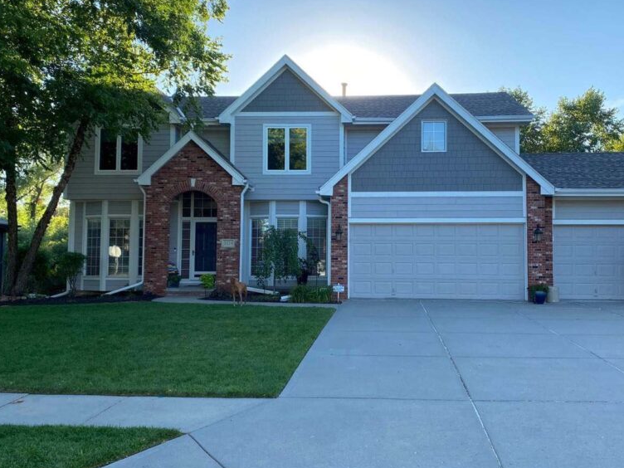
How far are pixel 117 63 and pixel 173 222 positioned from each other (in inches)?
219

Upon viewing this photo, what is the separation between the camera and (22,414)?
5.69 meters

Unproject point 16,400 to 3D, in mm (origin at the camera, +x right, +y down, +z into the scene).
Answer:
(-3380, 1909, 6223)

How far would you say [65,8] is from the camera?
46.9ft

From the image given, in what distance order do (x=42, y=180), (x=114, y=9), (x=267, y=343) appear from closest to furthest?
(x=267, y=343)
(x=114, y=9)
(x=42, y=180)

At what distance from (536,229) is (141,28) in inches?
490

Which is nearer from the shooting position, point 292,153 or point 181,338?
point 181,338

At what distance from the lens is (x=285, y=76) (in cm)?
1779

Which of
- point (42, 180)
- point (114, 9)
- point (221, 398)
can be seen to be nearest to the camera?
point (221, 398)

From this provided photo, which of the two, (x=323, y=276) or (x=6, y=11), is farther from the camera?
(x=323, y=276)

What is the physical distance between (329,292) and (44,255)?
36.2 feet

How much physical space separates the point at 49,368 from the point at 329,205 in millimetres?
9843

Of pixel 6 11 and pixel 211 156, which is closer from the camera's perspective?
pixel 6 11

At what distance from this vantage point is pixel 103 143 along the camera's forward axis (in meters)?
19.1

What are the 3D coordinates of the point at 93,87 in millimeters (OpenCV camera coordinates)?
(-5468, -3687, 13472)

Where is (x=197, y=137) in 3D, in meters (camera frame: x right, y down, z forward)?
(-3.58, -3.04, 16.61)

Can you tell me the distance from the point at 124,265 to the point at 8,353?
34.8 ft

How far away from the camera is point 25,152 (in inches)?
553

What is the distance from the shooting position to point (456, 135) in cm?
1540

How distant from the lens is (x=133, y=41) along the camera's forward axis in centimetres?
1623

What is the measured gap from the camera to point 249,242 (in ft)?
58.0

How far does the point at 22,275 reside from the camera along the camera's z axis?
662 inches

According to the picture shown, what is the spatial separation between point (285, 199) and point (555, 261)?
883 centimetres
